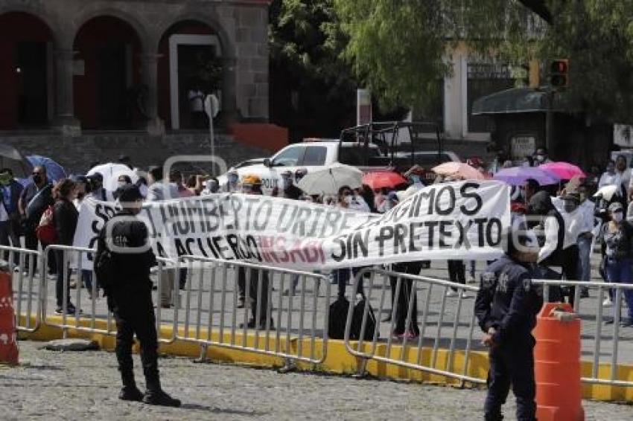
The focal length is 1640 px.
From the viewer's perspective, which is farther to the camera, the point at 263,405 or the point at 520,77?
the point at 520,77

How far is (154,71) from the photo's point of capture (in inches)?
1706

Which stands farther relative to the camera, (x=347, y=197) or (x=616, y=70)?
(x=616, y=70)

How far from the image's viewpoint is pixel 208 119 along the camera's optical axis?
143 ft

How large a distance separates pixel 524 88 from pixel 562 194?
53.3 feet

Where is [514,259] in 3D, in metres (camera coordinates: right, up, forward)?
(1.30, -0.32, 10.75)

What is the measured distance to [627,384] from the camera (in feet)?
41.0

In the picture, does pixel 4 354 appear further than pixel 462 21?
No

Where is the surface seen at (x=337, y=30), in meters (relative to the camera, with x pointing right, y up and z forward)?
(0.62, 5.26, 47.66)

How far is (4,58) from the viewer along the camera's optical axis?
42.0 meters

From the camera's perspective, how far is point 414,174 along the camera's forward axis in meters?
25.2

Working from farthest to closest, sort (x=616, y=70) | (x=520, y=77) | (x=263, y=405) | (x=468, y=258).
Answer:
1. (x=520, y=77)
2. (x=616, y=70)
3. (x=468, y=258)
4. (x=263, y=405)

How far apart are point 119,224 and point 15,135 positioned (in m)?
28.3

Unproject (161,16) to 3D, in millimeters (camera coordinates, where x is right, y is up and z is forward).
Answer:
(-4061, 5098, 43000)

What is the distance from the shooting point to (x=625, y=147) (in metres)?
41.7

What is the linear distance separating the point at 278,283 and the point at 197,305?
0.77m

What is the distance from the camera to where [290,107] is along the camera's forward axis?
170ft

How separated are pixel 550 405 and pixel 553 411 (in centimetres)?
4

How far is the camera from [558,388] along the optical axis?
11172 millimetres

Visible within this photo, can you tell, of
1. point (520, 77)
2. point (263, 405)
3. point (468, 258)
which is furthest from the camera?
point (520, 77)

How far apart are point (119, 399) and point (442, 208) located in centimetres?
376

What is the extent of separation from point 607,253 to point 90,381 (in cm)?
704

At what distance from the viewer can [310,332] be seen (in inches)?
569
